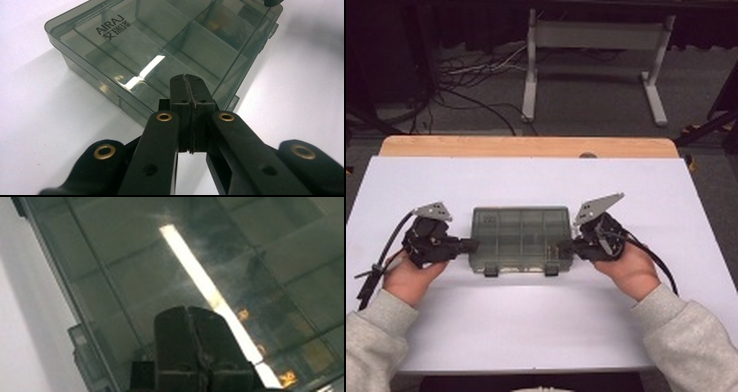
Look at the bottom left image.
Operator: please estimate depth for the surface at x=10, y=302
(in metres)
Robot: Depth: 0.179m.
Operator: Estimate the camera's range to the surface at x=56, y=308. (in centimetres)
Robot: Looks like 17.7cm.
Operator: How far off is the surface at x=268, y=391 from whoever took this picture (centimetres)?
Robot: The depth is 7.7cm.
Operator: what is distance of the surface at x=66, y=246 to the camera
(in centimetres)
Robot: I'd say 14.6cm.
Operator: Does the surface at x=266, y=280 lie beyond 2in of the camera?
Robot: yes
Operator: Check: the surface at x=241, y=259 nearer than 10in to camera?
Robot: yes
